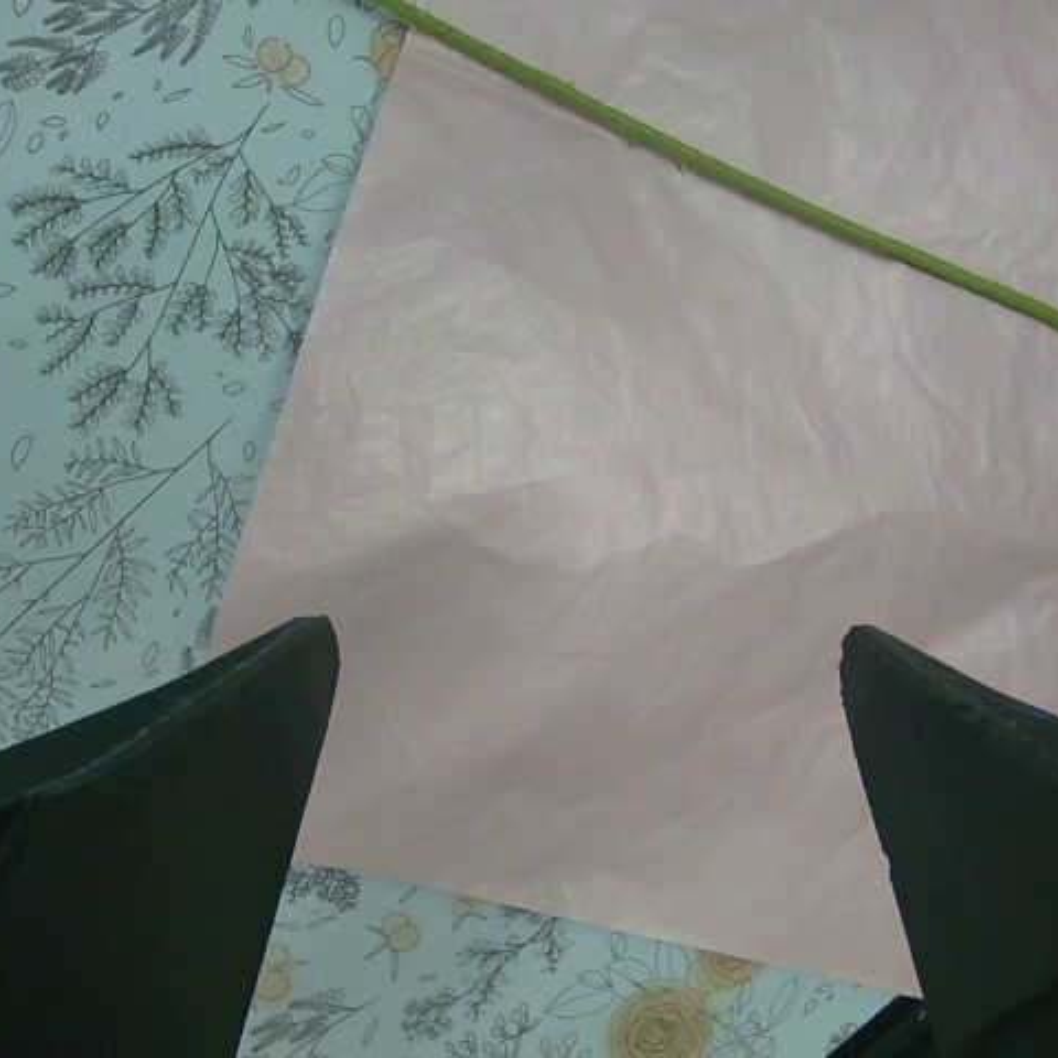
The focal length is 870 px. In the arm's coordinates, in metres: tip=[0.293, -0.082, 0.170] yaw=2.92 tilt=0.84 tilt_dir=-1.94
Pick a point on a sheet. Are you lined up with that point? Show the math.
Sheet: at (622, 439)
Where the gripper would land if lowered vertically: (521, 568)
Gap right in the image ~ 0.035 m
Gap up in the image ~ 0.044 m
Image right, in the arm's axes = (cos(yaw), sin(yaw)) = (cos(2.92), sin(2.92)) = (-0.976, 0.220)
Image up, in the arm's axes = (-sin(yaw), cos(yaw)) = (-0.220, -0.976)
Move = gap right * image right + gap up * image up = 0.035 * (-0.976, 0.220) + 0.044 * (-0.220, -0.976) = (-0.044, -0.035) m
Target = tip + move = (0.293, -0.082) + (-0.044, -0.035) = (0.249, -0.117) m
Distance to move = sqrt((-0.044)**2 + (-0.035)**2) = 0.056 m
Lined up (within 0.02 m)? 0.056 >= 0.02, so no
